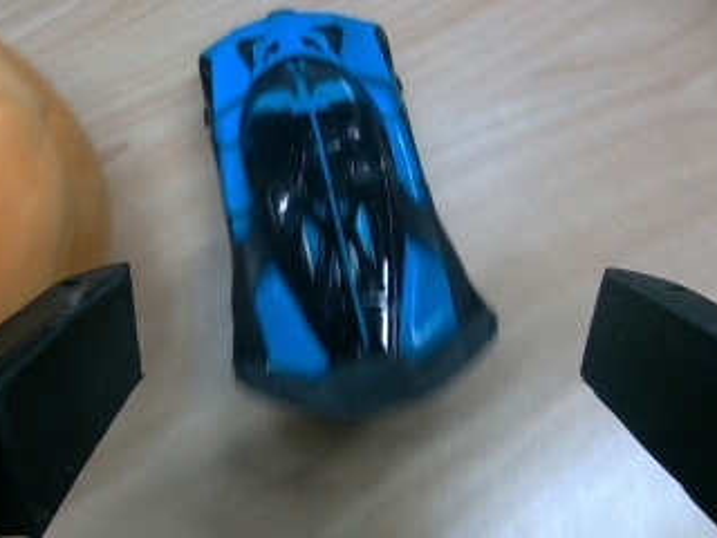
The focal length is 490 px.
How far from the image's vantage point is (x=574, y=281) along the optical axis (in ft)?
0.55

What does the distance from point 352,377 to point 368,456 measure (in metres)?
0.04

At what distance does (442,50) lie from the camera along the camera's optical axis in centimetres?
20.1

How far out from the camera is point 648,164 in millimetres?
185

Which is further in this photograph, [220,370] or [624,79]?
[624,79]

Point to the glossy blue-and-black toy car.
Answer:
(334, 214)

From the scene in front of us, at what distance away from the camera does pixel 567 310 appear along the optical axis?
164 mm

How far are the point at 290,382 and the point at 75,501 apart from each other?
0.265ft

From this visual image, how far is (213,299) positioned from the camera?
0.525ft

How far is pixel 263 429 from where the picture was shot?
0.481 ft

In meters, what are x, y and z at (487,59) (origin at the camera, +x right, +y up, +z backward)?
(0.051, 0.084, -0.200)

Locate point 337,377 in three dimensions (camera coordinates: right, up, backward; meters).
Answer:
(-0.005, -0.026, -0.117)

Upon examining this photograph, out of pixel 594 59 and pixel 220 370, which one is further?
pixel 594 59

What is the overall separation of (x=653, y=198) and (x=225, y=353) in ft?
0.52

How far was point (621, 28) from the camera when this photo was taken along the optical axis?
0.21 metres

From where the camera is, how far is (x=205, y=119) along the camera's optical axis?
18.4 cm

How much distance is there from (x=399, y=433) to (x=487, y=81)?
137 mm

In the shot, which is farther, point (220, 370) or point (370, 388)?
point (220, 370)
